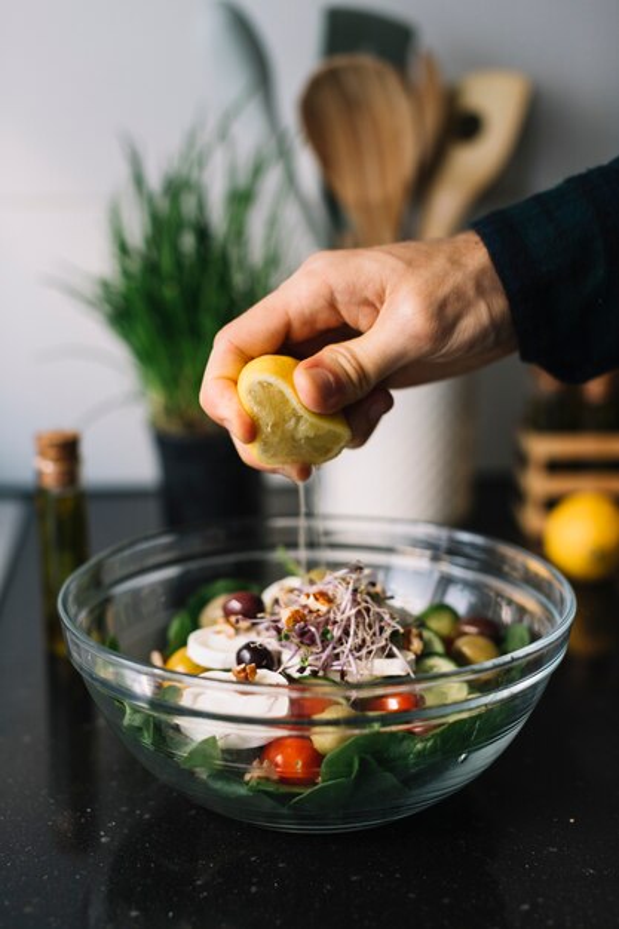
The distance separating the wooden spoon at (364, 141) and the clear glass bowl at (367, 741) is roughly 54.9cm.
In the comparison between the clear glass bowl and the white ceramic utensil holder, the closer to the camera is the clear glass bowl.
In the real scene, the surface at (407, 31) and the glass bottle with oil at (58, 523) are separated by 47.0cm, point to point.
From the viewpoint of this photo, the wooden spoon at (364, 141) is 112.8cm away.
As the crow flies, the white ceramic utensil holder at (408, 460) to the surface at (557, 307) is 27.3cm.
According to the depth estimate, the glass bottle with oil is 93.0cm from the camera.
